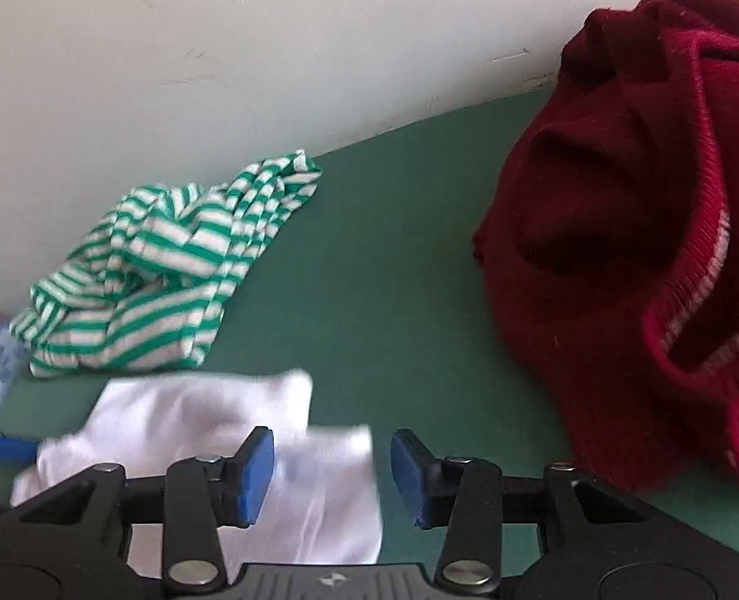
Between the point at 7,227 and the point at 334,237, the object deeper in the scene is the point at 7,227.
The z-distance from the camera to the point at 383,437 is 192 millimetres.
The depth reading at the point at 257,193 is 340 millimetres.
